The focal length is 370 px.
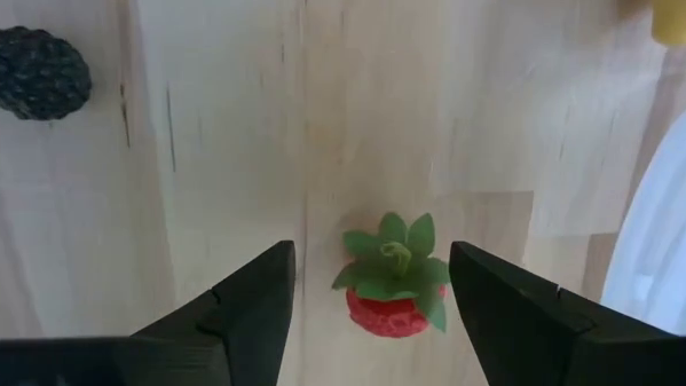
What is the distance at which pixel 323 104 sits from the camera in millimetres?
119

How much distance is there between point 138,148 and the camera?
0.113 m

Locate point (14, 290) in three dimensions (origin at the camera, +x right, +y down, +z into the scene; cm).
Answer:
(-10.6, 3.1, 12.0)

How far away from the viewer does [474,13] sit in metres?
0.119

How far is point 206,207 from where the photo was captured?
0.402 ft

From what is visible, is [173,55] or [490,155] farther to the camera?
[490,155]

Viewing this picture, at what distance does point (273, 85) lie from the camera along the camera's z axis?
11.5cm

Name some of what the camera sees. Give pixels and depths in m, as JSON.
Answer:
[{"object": "red strawberry", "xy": [391, 297], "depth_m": 0.112}, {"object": "dark brown berry", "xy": [34, 72], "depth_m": 0.089}]

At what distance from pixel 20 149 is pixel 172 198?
0.043 m

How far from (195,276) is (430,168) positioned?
0.090 m

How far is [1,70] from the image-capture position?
86 millimetres

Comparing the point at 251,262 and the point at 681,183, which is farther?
the point at 681,183

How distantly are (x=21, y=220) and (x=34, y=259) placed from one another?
0.013 meters

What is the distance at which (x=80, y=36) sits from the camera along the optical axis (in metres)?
0.102

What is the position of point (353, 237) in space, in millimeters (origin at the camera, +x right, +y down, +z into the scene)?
(4, 16, 131)

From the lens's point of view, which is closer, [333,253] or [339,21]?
[339,21]

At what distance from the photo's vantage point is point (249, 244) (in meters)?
0.129
